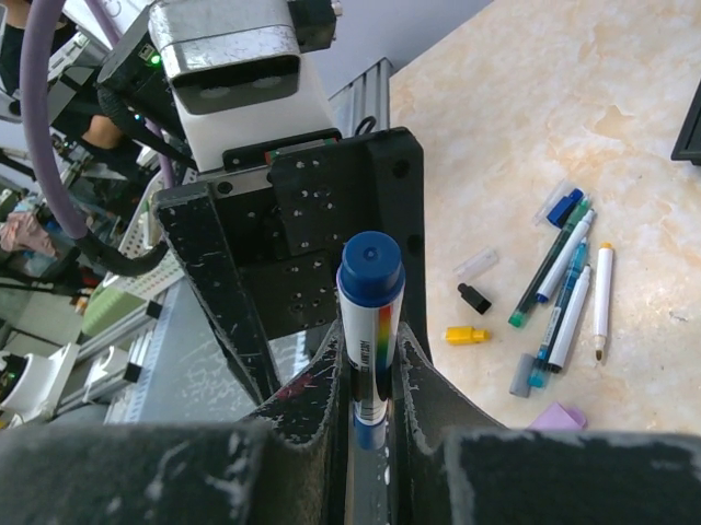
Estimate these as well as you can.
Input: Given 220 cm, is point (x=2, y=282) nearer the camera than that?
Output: no
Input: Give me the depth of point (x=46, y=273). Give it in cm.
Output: I'd say 301.4 cm.
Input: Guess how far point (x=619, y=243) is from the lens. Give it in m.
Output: Looks like 0.332 m.
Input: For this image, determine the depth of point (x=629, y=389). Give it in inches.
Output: Looks like 11.1 in.
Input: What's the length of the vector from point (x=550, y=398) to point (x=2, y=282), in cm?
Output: ~387.0 cm
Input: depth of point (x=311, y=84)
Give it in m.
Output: It's 0.191 m away.
